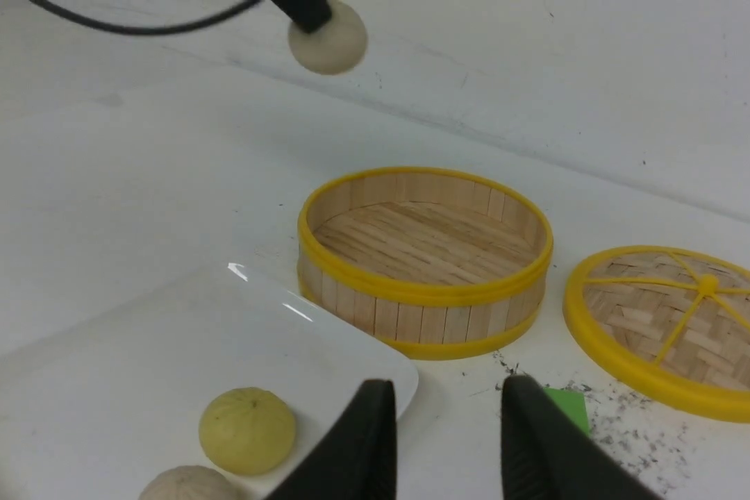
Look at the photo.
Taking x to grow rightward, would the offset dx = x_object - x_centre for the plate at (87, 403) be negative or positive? negative
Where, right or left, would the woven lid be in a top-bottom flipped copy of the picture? right
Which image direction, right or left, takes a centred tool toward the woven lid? right
